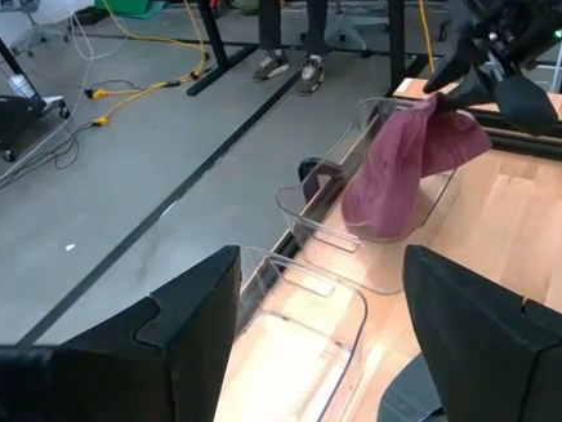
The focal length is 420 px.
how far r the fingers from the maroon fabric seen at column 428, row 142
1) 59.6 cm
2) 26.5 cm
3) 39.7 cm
3
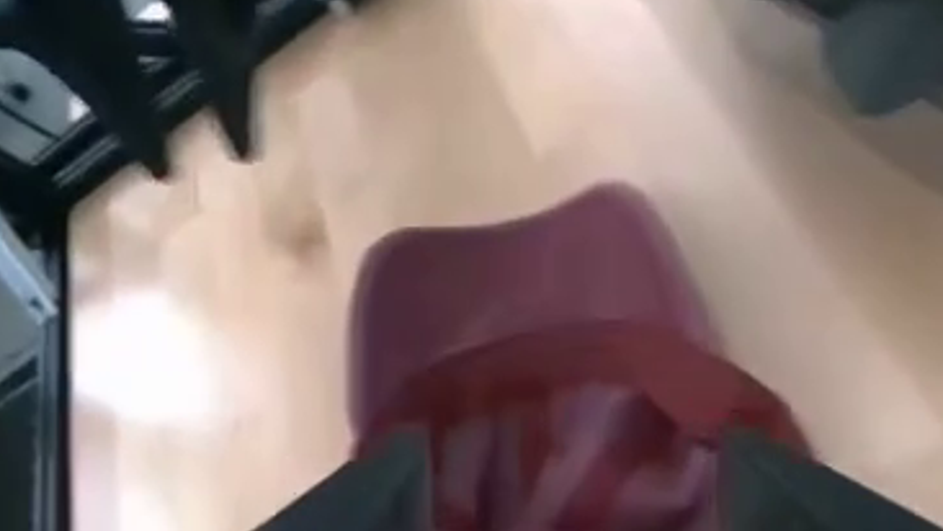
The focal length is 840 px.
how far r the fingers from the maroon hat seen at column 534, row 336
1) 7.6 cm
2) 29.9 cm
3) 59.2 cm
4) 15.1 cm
2
